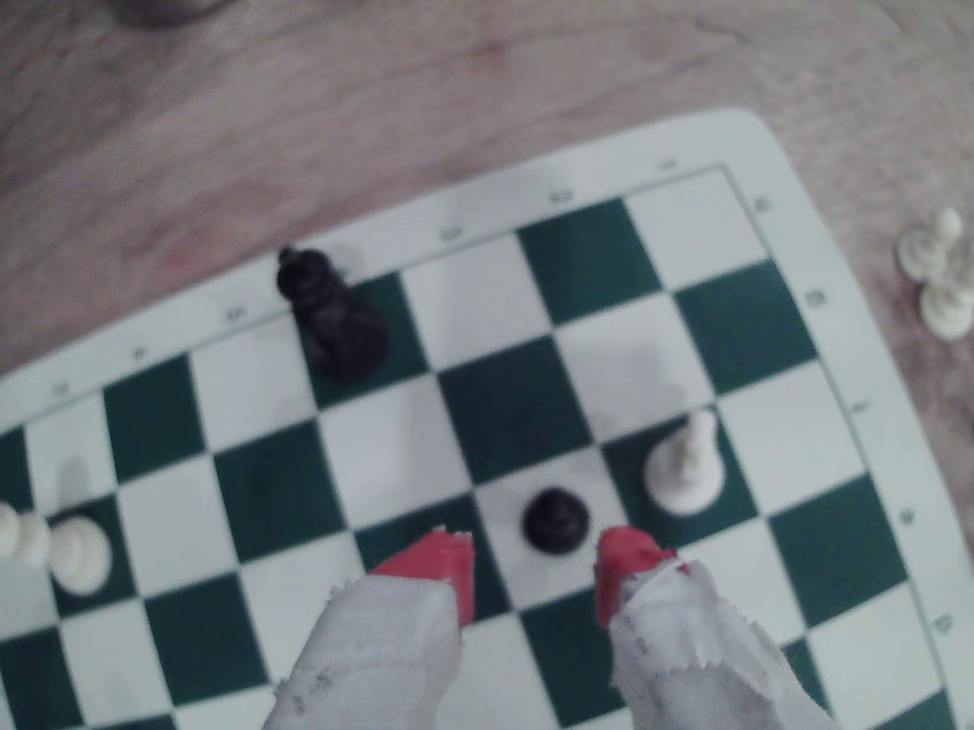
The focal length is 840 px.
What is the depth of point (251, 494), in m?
0.24
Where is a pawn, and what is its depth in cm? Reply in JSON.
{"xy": [555, 518], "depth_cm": 21.9}
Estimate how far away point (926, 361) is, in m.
0.24
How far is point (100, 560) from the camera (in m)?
0.23
